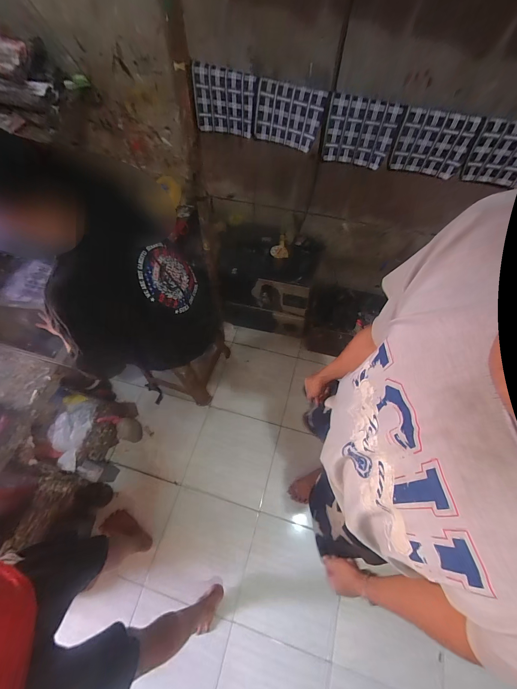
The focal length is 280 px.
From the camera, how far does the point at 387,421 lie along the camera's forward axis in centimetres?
28.9

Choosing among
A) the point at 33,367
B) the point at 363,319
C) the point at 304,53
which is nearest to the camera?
the point at 304,53

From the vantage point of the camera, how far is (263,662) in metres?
1.135

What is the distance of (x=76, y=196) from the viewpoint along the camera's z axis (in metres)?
1.049

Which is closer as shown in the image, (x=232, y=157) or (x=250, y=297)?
(x=232, y=157)

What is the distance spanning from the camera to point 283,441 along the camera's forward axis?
1.522 meters

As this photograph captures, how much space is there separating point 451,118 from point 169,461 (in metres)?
1.715

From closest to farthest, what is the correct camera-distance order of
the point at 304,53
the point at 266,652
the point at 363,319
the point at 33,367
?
1. the point at 304,53
2. the point at 33,367
3. the point at 266,652
4. the point at 363,319

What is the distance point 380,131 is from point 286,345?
1189 mm

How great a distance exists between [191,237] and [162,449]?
1117 millimetres

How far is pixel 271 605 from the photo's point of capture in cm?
121.6

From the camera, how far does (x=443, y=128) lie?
0.700 m

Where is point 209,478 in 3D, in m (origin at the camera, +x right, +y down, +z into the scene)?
(-0.256, 0.703, 1.466)

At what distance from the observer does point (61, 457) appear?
50.59 inches

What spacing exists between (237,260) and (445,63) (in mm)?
916

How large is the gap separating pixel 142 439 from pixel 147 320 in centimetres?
82.6

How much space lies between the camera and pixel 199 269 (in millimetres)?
1333

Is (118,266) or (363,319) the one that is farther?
(363,319)

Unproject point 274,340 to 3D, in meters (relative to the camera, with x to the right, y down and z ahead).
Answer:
(0.099, -0.023, 1.791)

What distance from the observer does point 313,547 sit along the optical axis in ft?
4.327

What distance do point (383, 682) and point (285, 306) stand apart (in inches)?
66.19

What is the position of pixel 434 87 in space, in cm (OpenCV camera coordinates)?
(50.2, -73.7, 80.1)
